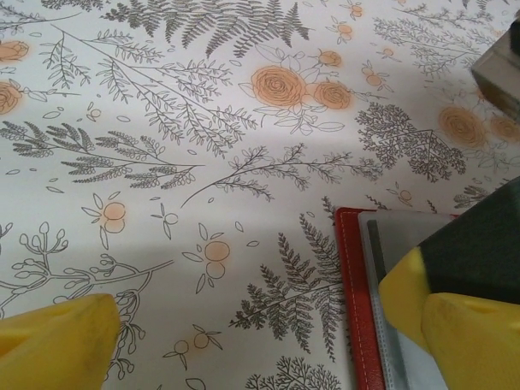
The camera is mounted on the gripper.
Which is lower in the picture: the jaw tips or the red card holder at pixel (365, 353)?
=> The red card holder at pixel (365, 353).
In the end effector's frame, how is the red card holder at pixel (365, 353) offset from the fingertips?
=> Right 4.2 cm, then down 7.3 cm, then forward 4.0 cm.
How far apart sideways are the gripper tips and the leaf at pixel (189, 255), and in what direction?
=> Left 4.7 cm.
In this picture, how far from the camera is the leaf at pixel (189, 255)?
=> 17.2 cm.
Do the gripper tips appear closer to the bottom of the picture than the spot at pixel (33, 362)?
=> No.
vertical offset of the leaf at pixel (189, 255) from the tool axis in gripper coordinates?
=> Down 3.6 cm.
